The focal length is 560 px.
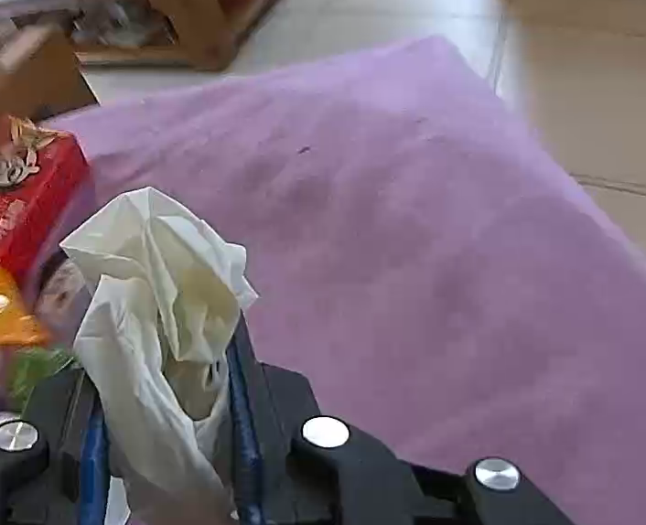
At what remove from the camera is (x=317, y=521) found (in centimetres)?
7.0

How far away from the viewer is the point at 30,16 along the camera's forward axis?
181.5 cm

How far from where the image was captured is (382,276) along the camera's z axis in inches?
8.10

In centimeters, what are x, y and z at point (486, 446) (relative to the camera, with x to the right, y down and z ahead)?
(5.2, 5.6, 16.1)

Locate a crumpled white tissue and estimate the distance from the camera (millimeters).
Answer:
[164,305], 88 millimeters

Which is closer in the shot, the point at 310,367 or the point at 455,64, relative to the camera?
the point at 310,367

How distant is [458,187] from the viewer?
0.220m

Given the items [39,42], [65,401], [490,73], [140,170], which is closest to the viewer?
[65,401]

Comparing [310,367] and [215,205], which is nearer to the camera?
[310,367]

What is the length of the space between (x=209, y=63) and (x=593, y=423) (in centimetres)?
169.8

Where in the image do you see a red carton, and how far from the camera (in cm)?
(14,198), 24.6 cm

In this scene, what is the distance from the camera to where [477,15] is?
1549 millimetres

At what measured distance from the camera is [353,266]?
0.694 feet

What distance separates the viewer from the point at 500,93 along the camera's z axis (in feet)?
4.345

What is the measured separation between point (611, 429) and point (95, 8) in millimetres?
2203

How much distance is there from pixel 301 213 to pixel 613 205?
3.398 ft

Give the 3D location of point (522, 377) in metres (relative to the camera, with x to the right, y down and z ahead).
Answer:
(0.065, 0.037, 0.171)

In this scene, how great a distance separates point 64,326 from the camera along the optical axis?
0.219m

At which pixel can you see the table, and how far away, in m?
(458,277), 0.197 m

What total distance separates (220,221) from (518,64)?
136.3 centimetres
